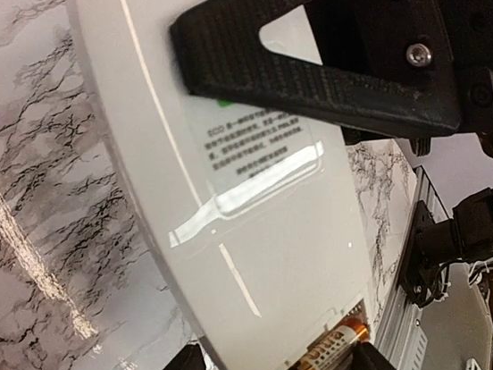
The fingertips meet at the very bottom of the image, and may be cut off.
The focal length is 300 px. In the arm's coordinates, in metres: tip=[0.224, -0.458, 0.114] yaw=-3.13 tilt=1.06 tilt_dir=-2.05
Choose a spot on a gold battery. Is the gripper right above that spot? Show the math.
Gold battery: at (318, 367)
Where the gripper would land: (277, 359)
Error right in the image: about 0.001 m
Error up in the image: about -0.002 m
Image right, in the arm's axes = (cos(yaw), sin(yaw)) = (cos(-3.13), sin(-3.13)) = (-1.000, -0.012)
Image up, in the arm's axes = (-sin(yaw), cos(yaw)) = (0.012, -1.000)
Move = error right * image right + error up * image up = 0.001 * (-1.000, -0.012) + (-0.002) * (0.012, -1.000) = (-0.001, 0.002) m
Goal = tip + move = (0.224, -0.458) + (-0.001, 0.002) = (0.223, -0.456) m
Distance to move = sqrt((-0.001)^2 + 0.002^2) = 0.002 m
Lined up (within 0.02 m)? 0.002 < 0.02, so yes
